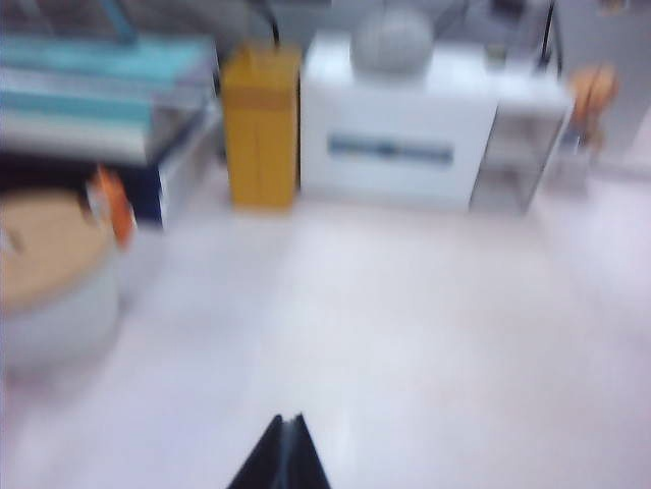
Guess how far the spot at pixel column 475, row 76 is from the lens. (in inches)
I'd say 17.1 in.
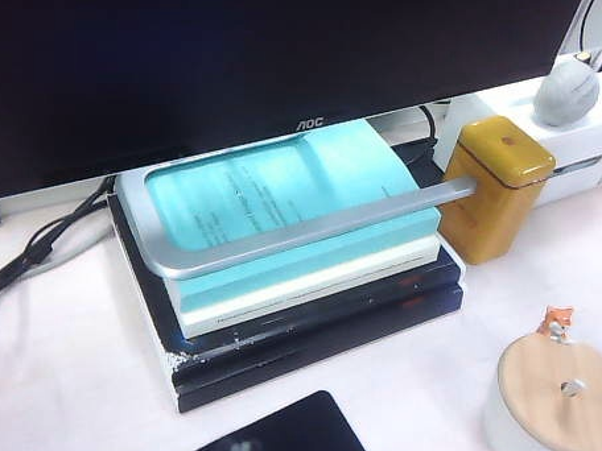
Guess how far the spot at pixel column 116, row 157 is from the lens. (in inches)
I'd say 16.5 in.
